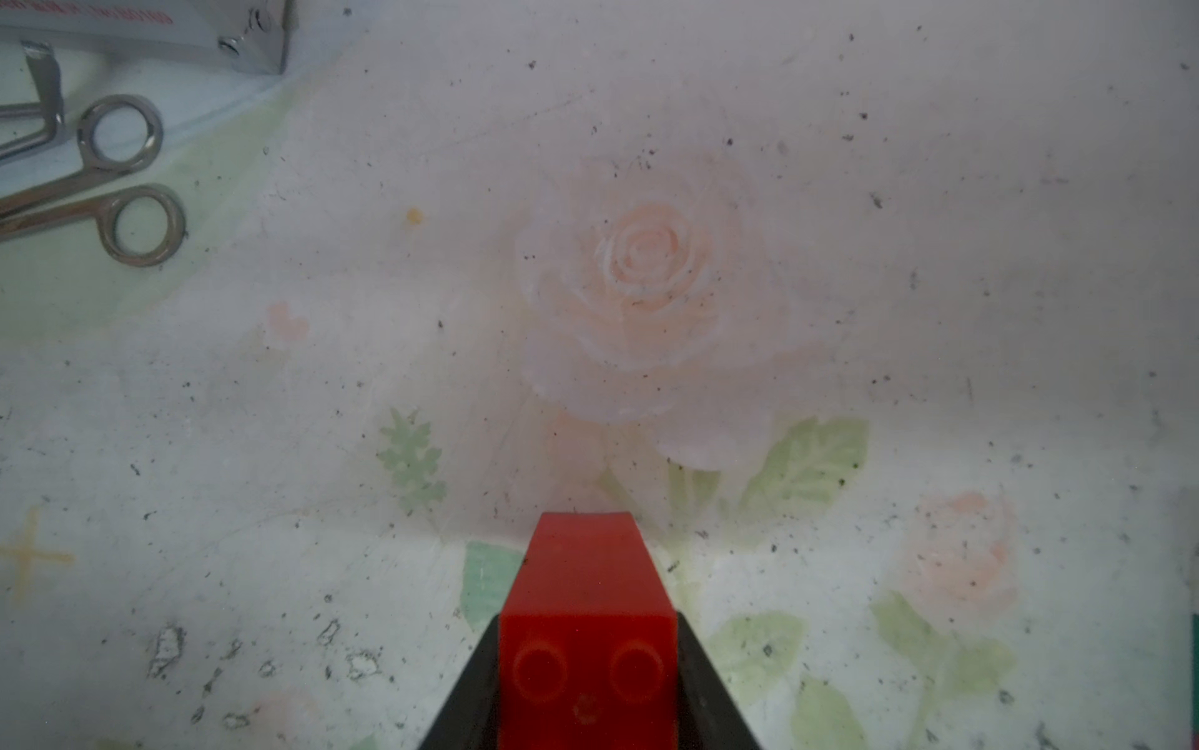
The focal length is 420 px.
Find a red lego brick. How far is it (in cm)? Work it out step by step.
Position in the image: (589, 626)
Edge pixels: (499, 631), (676, 631)
Size in the image = 676 - 499 = 177 px
True size ~ 3.2 cm
Depth = focal length * true size / size in the image = 420 * 3.2 / 177 = 7.6 cm
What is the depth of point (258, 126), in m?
0.158
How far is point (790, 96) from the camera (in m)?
0.160
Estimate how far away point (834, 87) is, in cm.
16.0
